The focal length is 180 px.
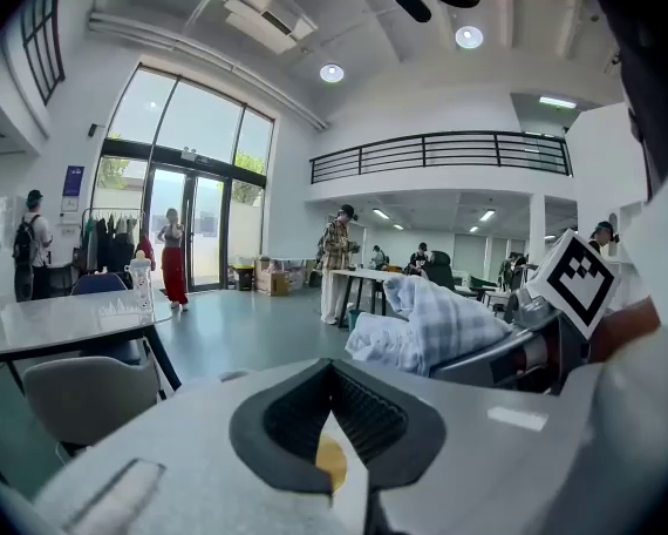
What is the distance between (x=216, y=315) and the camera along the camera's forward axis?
2080 millimetres

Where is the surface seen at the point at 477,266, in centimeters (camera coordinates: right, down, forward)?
(558.9, -6.7, 590.2)

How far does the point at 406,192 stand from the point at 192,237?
4.146 metres

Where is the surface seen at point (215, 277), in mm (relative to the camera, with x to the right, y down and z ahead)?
(-2387, 186, 3147)

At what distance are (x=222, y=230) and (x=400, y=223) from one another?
534.2 cm

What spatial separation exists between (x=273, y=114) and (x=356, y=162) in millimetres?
2406

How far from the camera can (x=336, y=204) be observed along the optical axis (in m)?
5.723

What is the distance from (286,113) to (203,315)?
489.9 centimetres

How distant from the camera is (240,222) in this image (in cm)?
348.2

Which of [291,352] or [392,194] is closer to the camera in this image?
[291,352]

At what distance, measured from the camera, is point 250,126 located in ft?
10.657

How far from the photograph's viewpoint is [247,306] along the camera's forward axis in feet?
8.363

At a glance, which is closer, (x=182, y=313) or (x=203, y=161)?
(x=182, y=313)

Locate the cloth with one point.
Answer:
(430, 325)

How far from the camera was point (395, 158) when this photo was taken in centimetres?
335.5

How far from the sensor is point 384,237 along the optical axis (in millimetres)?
6482

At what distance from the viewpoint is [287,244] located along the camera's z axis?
13.890 feet
